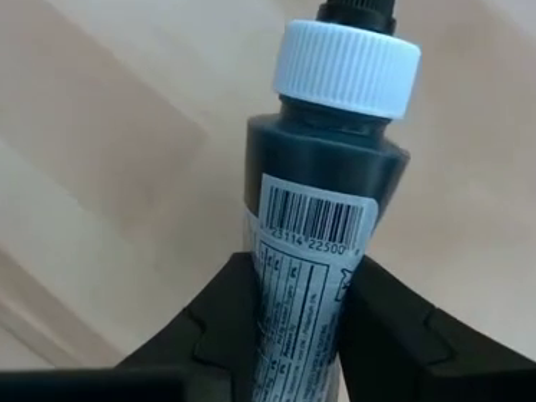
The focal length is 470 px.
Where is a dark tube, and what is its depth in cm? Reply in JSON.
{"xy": [322, 157], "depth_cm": 8.2}
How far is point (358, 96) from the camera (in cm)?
8.1
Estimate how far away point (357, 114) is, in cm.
8.3
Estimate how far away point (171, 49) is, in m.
0.149
